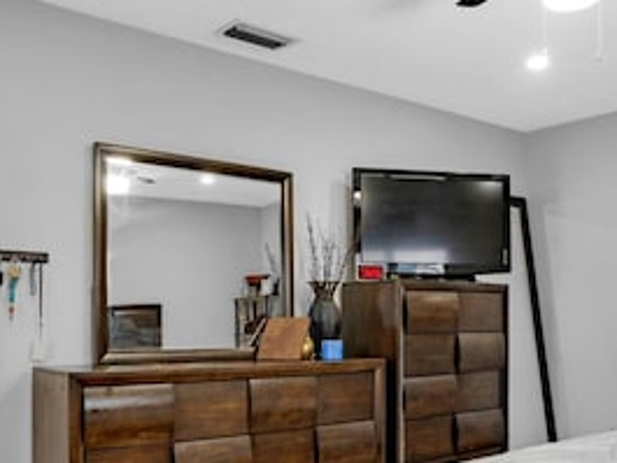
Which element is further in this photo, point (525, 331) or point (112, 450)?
point (525, 331)

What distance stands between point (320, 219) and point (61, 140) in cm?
137

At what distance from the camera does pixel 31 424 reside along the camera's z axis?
2950 millimetres

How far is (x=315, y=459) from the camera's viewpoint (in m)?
3.06

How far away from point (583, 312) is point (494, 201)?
1.07 m

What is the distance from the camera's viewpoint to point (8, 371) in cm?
294

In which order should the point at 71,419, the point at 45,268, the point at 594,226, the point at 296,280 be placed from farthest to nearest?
1. the point at 594,226
2. the point at 296,280
3. the point at 45,268
4. the point at 71,419

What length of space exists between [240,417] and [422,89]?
88.2 inches

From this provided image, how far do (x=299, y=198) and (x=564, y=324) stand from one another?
207 cm

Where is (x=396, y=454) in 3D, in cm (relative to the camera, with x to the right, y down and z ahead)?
(44, 110, 345)

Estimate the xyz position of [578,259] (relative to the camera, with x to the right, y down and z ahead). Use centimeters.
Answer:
(178, 18, 461)

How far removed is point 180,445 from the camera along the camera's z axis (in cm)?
272

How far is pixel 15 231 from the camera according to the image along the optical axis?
3.03 metres

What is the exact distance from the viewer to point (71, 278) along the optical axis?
123 inches

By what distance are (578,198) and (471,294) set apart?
1302 millimetres

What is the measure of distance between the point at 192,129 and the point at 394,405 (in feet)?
5.40

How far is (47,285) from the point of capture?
3.08 m

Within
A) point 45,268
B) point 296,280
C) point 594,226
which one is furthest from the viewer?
point 594,226

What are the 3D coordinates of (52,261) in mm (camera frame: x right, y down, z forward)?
(-1040, 136, 3099)

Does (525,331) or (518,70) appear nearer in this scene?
(518,70)

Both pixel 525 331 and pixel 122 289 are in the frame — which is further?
pixel 525 331

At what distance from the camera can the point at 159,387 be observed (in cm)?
270

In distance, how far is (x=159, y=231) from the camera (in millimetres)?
3372
